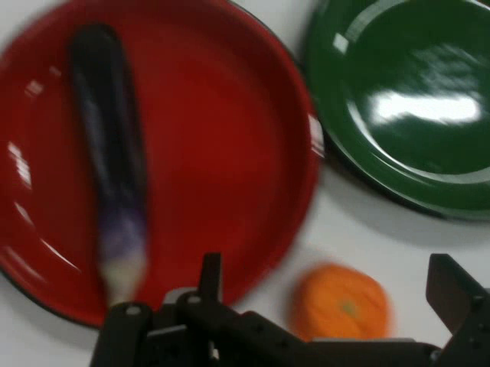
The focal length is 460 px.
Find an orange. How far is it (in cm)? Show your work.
Pixel: (341, 302)
Edge pixels: (290, 302), (388, 299)
Apparent span = √((388 - 290)² + (302 - 299)²) = 98 px
Real span ≈ 6.4 cm
Depth = focal length · real span / apparent span = 460 · 6.4 / 98 = 30.0 cm
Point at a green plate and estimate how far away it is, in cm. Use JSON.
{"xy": [406, 99], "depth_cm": 35.2}
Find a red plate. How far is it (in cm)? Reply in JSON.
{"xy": [230, 153], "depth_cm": 34.1}
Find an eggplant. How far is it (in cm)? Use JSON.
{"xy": [111, 168], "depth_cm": 31.2}
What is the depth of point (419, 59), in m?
0.36
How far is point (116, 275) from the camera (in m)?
0.31
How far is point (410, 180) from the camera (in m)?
0.33
